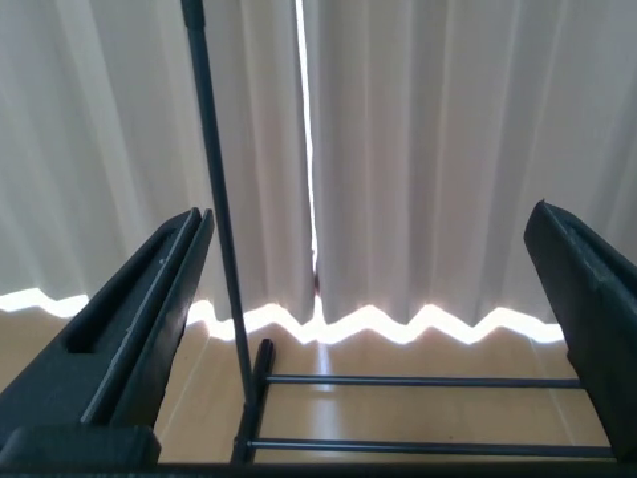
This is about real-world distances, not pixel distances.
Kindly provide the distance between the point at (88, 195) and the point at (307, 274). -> 56.2 cm
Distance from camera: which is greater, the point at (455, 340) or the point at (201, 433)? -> the point at (455, 340)
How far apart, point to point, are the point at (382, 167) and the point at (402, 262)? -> 23.8 cm
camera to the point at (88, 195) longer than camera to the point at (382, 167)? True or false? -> true
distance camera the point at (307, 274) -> 106.4 cm
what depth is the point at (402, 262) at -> 102.0 cm
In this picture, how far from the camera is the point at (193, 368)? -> 102.6 cm
